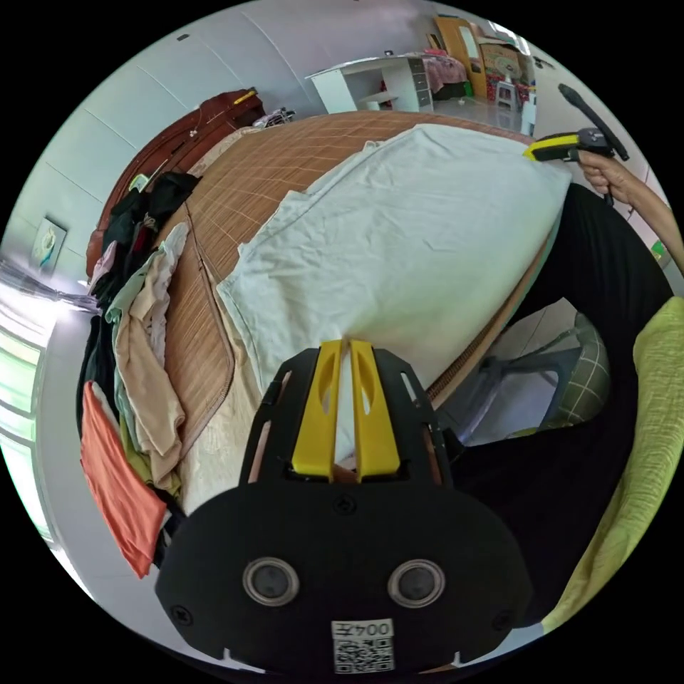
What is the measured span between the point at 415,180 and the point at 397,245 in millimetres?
180

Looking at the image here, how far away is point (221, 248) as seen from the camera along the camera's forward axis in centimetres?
48.0

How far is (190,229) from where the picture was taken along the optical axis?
67.3cm

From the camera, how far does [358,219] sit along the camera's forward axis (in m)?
0.29

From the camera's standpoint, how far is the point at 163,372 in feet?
1.42

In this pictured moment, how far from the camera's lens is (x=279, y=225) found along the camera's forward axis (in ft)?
1.19

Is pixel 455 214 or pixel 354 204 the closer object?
pixel 455 214

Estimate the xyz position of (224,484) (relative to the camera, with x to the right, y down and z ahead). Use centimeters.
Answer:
(-18.3, 20.8, 23.5)

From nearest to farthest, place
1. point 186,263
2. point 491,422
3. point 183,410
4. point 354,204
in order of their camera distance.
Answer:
point 354,204 < point 183,410 < point 186,263 < point 491,422

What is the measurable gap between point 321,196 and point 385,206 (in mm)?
160

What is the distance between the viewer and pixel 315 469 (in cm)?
6.0

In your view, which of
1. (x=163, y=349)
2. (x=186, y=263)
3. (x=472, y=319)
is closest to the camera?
(x=472, y=319)

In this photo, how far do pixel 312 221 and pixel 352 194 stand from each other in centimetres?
9.6

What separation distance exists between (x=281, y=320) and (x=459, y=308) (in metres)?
0.24

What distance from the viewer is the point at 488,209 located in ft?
0.72

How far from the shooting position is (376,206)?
292mm

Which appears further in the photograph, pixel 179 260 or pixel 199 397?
pixel 179 260

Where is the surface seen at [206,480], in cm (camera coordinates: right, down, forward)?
(-23.8, 22.8, 25.6)

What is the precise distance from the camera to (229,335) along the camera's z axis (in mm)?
362

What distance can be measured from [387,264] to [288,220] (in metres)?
0.25

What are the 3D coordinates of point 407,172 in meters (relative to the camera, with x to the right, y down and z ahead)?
(0.125, -0.347, 0.298)
